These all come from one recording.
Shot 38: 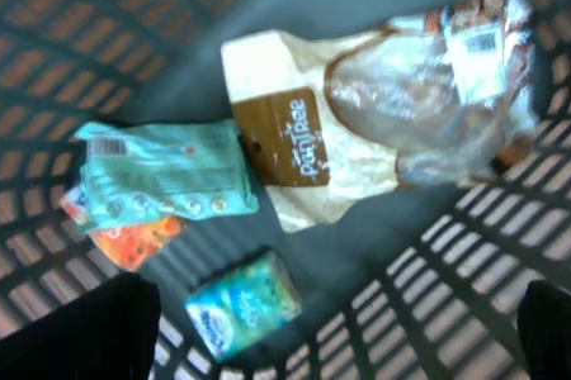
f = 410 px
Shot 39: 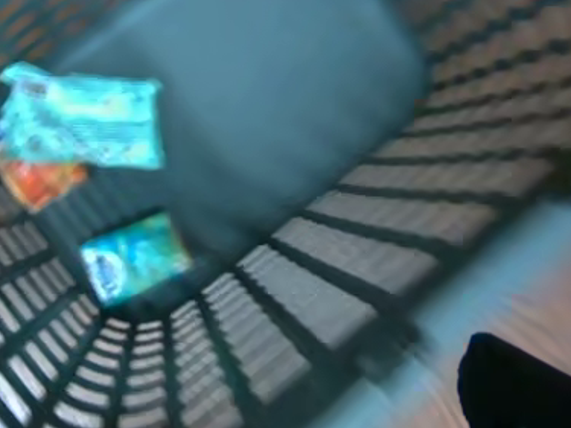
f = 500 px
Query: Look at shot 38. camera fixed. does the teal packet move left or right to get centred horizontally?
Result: right
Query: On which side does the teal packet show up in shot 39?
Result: left
